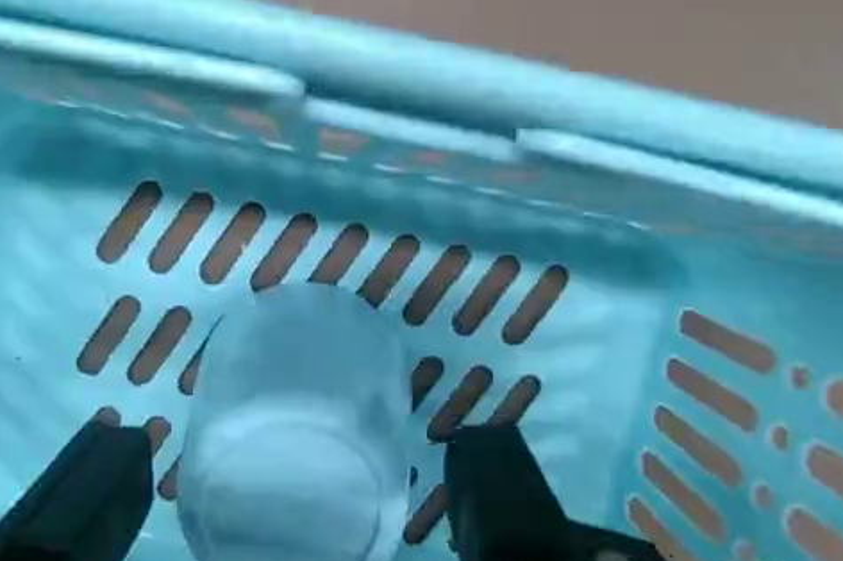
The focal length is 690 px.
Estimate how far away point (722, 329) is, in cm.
21.3
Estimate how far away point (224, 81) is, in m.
0.090
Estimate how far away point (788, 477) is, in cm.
17.6
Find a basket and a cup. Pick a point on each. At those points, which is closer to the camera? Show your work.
Basket: pixel (361, 81), depth ≈ 9.0 cm
Cup: pixel (295, 451), depth ≈ 15.8 cm
Depths: 9.0 < 15.8
Closer: basket
